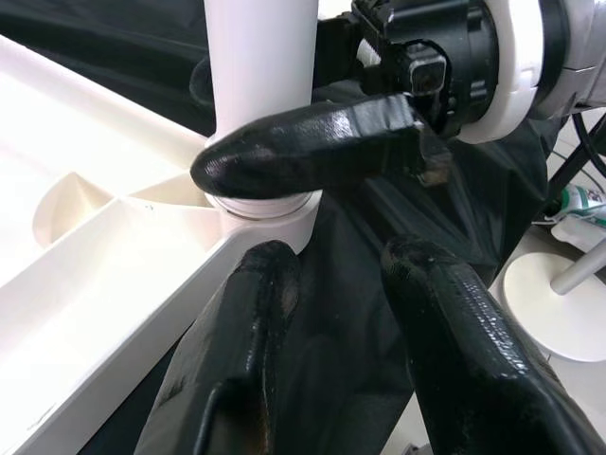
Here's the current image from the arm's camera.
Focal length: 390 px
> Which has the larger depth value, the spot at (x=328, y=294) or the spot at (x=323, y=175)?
spot at (x=328, y=294)
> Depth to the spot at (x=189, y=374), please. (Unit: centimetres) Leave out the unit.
5.8
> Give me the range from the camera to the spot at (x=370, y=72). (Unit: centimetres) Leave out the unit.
14.2
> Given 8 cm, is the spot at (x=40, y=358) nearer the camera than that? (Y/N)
N
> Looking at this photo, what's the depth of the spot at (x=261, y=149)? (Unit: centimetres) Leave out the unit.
10.5
